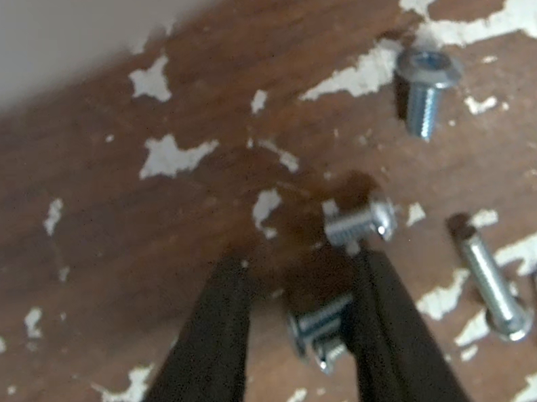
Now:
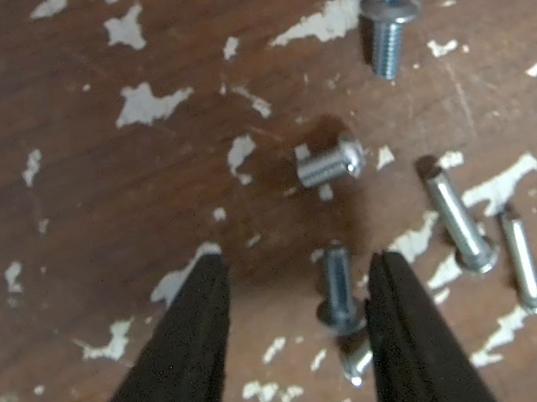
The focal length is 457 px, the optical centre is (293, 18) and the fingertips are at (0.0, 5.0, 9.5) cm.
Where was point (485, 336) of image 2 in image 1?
[513, 394]
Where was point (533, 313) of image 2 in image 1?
out of view
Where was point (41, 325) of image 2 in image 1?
[60, 370]
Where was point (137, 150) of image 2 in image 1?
[160, 202]
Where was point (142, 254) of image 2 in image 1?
[162, 304]
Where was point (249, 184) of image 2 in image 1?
[274, 238]
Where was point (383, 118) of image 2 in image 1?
[415, 174]
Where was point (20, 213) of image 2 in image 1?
[40, 261]
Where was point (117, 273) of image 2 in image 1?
[138, 321]
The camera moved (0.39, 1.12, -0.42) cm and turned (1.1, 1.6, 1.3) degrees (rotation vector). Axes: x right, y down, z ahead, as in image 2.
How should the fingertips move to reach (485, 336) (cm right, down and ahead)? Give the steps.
In image 1: (513, 394)
Lens distortion: small
Without the rotation = (513, 394) rotated by (-1.1, -1.6, -1.3) degrees = (509, 399)
Shift in y = 399 - 336 = 63 px
Pixels from centre = 399 - 18 = 381 px
Depth = (focal length * move down - pixels from centre * move ahead) / shift = (457 * 1.12 - 381 * (-0.42)) / 63 = (511.84 - (-160.02)) / 63 = 671.86 / 63 = 10.7 cm
Right of the camera ≈ 4.5 cm
Down from the camera ≈ 7.0 cm
From the fingertips = (right, down, depth) - fingertips = (4.5, 7.0, 10.7) - (0.0, 5.0, 9.5) = (4.5, 2.0, 1.2) cm
Is that point where the fingertips would close? no
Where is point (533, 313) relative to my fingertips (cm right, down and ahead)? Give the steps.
In image 1: out of view, so can't triangulate
Depth ≈ 10.4 cm
Right of the camera ≈ 5.5 cm
Down from the camera ≈ 6.3 cm
From the fingertips = (right, down, depth) - fingertips = (5.5, 6.3, 10.4) - (0.0, 5.0, 9.5) = (5.5, 1.3, 0.9) cm
Is that point where the fingertips would close? no
